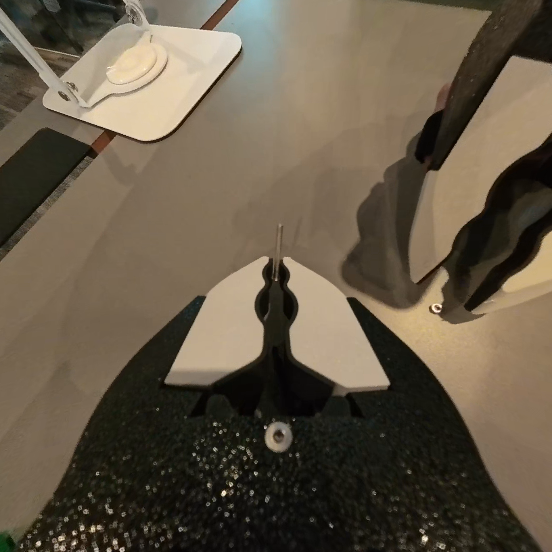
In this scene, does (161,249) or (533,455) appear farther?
(161,249)

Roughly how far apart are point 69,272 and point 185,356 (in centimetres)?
18.7

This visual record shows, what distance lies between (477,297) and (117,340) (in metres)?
0.218

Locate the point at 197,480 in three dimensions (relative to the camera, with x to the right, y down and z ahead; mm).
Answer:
(-15, 38, 43)

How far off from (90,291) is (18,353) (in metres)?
0.066

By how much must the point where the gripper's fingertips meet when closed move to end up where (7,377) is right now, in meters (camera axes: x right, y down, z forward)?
(-0.193, 0.082, 0.022)

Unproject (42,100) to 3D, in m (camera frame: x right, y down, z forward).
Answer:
(-0.301, -0.226, 0.298)

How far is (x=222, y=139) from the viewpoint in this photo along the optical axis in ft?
0.698

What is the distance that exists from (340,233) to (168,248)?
0.429 feet

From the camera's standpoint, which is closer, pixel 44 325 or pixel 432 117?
pixel 432 117

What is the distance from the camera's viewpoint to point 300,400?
12.9 cm

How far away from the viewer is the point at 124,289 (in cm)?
17.5

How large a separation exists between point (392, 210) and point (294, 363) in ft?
0.444

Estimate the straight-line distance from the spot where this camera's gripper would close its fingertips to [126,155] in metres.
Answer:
0.203

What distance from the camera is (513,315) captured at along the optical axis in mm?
124

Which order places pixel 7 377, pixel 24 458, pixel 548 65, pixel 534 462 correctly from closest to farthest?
pixel 548 65 → pixel 534 462 → pixel 24 458 → pixel 7 377

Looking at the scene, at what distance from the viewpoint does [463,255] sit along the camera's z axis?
14.0cm

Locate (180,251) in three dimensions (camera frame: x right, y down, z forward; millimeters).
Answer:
(-73, -19, 178)

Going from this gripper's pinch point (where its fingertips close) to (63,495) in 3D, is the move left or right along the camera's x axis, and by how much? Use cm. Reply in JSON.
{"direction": "left", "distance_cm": 4.1}

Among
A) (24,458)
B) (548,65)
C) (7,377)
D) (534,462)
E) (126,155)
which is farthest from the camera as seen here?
(126,155)

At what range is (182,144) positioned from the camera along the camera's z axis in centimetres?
22.0

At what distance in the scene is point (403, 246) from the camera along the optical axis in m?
0.149

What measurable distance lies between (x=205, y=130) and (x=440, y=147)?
202 mm

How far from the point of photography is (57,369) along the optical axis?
0.531 feet

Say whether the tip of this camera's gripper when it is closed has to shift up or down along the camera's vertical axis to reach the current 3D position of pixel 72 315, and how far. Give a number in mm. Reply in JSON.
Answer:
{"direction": "down", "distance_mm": 39}

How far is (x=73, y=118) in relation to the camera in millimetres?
269

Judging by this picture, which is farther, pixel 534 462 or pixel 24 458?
pixel 24 458
